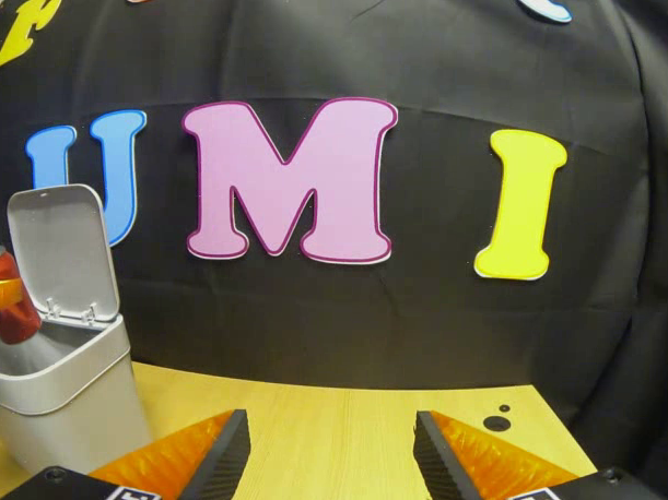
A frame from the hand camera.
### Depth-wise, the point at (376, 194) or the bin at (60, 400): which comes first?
The bin at (60, 400)

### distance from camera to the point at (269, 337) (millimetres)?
636 millimetres

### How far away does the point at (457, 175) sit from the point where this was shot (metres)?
0.525 metres

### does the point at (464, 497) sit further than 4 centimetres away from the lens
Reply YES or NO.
YES

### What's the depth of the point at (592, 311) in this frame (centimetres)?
58.6 centimetres

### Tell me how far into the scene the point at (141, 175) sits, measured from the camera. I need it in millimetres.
533 millimetres

